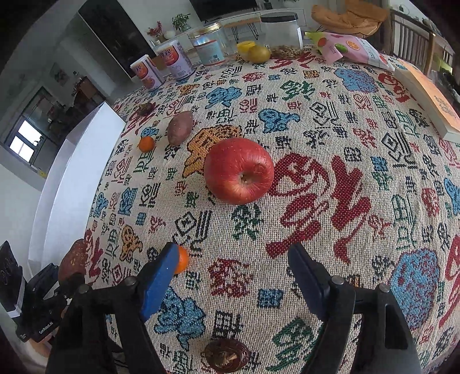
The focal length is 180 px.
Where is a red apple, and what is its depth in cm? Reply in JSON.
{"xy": [238, 167], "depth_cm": 15.4}
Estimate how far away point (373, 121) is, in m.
0.18
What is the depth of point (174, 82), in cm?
42.2
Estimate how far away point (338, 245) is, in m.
0.15
